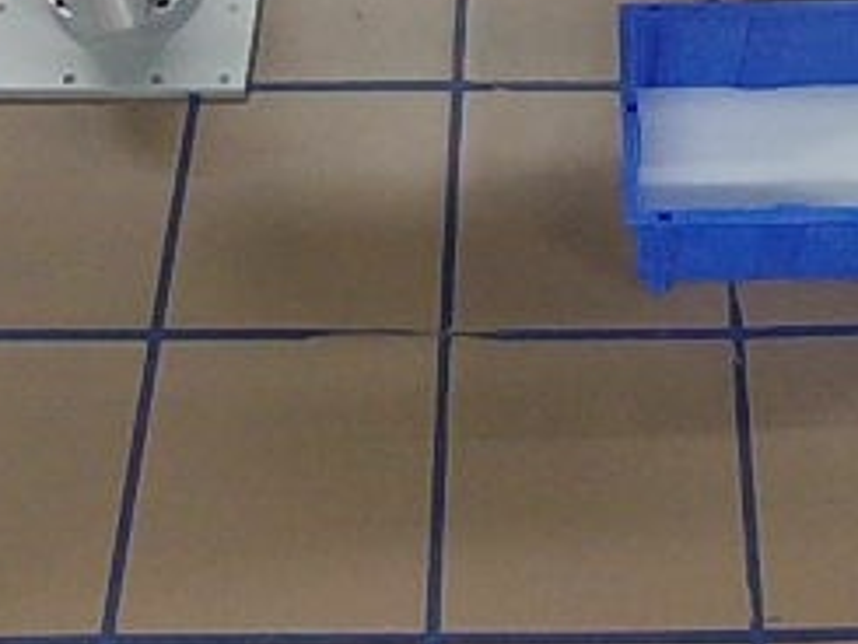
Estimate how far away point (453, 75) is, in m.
1.185
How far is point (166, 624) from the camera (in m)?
0.954
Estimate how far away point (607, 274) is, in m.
1.088
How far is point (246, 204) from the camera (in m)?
1.122
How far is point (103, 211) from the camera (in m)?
1.119
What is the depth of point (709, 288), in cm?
108.0
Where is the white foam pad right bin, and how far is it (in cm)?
(695, 145), 111.3 cm
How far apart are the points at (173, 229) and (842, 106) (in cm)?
58.8
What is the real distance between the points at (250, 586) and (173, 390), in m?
0.173
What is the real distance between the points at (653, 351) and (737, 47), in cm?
26.3
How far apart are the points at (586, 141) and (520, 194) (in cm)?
7.8
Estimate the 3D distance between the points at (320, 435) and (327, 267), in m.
0.146
